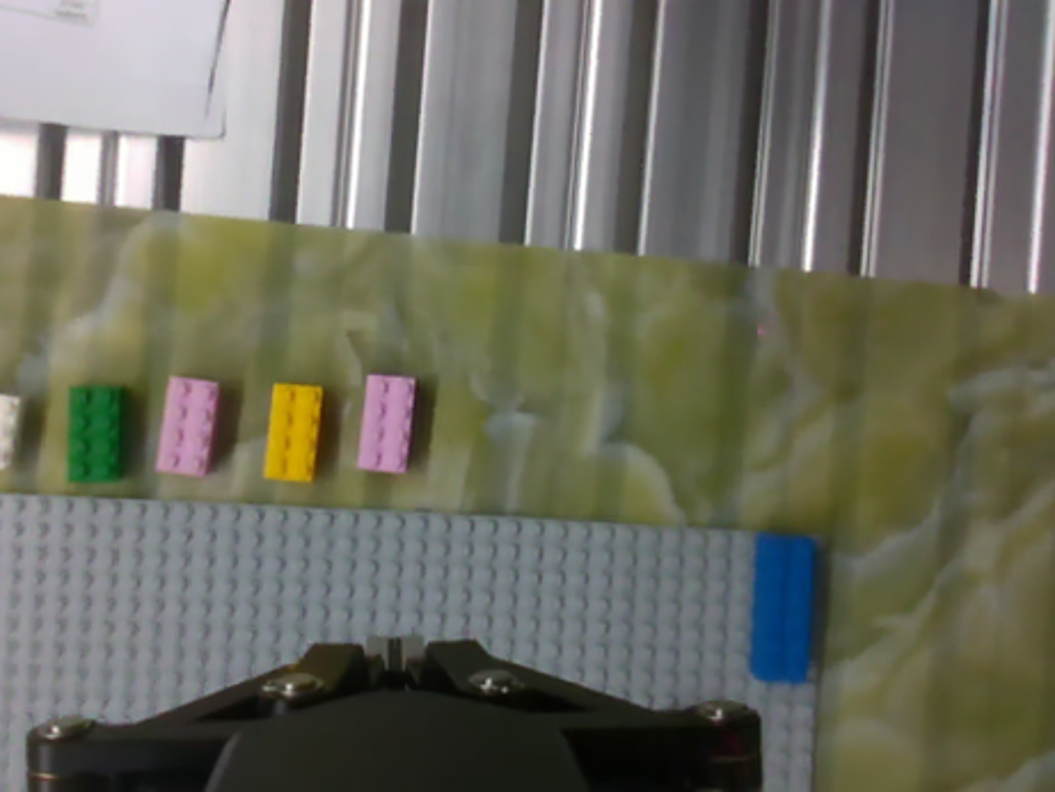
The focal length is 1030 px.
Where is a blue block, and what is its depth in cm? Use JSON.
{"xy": [783, 605], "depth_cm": 34.5}
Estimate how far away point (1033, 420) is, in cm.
36.0
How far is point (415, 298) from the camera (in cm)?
35.6
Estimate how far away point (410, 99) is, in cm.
35.8
